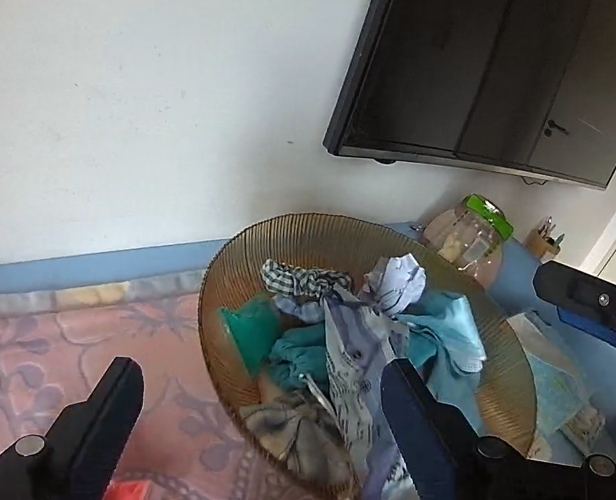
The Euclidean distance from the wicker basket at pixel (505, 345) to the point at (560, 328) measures 0.194 m.
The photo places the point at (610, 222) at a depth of 1.873 m.
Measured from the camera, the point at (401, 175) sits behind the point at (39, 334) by 0.279 m.
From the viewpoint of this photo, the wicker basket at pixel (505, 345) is 0.323 m away.
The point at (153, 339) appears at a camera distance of 0.286 m.
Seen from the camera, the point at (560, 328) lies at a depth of 0.445 m.
